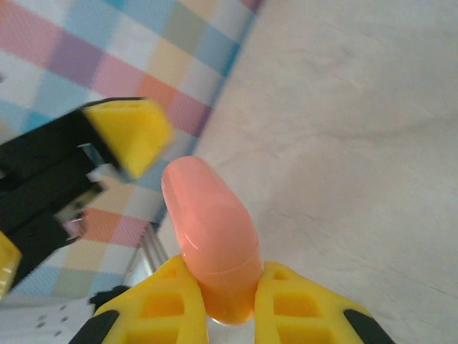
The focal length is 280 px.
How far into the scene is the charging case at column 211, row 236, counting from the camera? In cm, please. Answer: 7.0 cm
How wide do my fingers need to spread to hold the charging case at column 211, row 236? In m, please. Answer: 0.021 m
